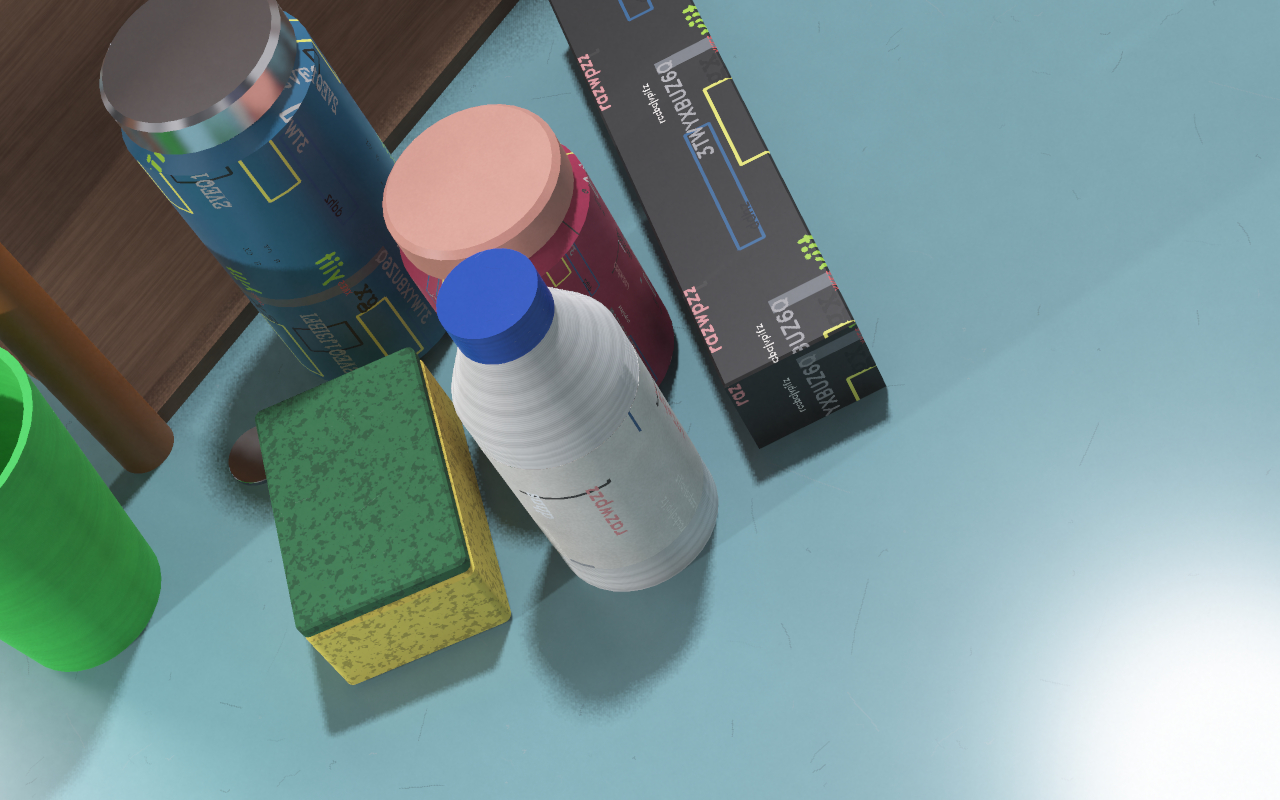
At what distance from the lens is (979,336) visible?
80.4 cm

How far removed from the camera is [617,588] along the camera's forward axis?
2.613 ft

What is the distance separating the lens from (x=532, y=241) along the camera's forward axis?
0.76m

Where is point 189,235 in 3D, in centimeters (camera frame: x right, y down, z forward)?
(-16.2, -5.9, 93.2)

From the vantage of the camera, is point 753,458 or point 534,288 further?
point 753,458

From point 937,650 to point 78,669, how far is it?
28.8 cm

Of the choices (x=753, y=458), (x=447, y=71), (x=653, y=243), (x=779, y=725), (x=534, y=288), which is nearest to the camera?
(x=534, y=288)

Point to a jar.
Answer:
[270, 173]

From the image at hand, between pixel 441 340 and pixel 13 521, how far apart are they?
16.6cm

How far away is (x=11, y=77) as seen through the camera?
39.81 inches

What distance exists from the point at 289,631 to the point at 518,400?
6.10 inches

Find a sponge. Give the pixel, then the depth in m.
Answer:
(380, 518), 0.793 m

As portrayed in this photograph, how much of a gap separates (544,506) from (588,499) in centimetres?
1.5

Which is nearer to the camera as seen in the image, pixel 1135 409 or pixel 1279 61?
pixel 1135 409

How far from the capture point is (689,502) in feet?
2.56

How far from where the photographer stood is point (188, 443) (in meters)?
0.89

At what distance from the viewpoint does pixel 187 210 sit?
0.80 meters

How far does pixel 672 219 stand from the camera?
82.0cm

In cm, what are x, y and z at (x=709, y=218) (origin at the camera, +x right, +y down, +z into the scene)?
(2.2, -5.7, 81.6)
